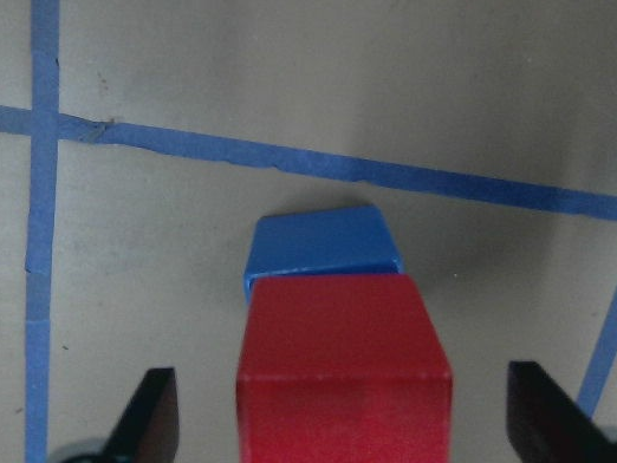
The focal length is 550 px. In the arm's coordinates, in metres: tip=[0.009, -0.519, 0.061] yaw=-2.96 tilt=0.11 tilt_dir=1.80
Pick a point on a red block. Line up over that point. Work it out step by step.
Red block: at (344, 371)
Where the gripper would land: (327, 289)
Gap right in the image ≈ -0.002 m
Gap up in the image ≈ 0.025 m (measured in the arm's xy plane; from this camera angle, the point appears below the landing spot)
Image right, in the arm's axes = (cos(yaw), sin(yaw)) = (cos(-2.96), sin(-2.96)) = (-0.984, -0.181)
Image up, in the arm's axes = (-sin(yaw), cos(yaw)) = (0.181, -0.984)
Move = gap right × image right + gap up × image up = -0.002 × (-0.984, -0.181) + 0.025 × (0.181, -0.984) = (0.006, -0.024) m
New position = tip + move = (0.009, -0.519) + (0.006, -0.024) = (0.015, -0.543) m
Distance to move = √(0.006² + (-0.024)²) = 0.025 m
Lined up to begin with (within 0.02 m)? 0.025 ≥ 0.02, so no
